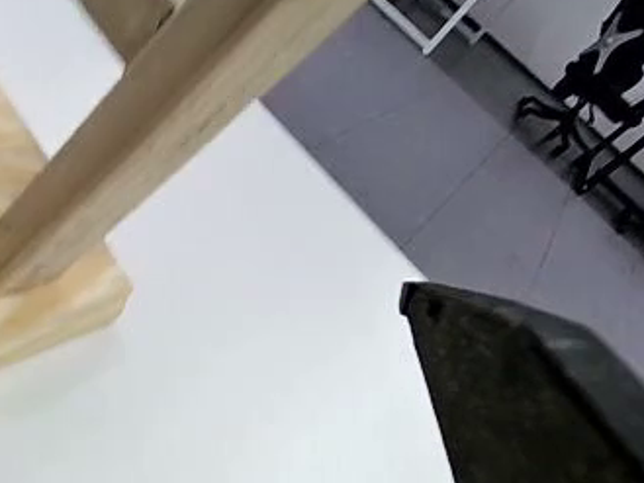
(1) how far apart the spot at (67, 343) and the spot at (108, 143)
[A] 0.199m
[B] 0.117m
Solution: B
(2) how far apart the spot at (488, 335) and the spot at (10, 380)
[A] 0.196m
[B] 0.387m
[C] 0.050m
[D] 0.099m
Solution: A
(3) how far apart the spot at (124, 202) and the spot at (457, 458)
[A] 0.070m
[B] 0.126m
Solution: B
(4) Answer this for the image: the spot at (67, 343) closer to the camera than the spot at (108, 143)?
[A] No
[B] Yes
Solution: A
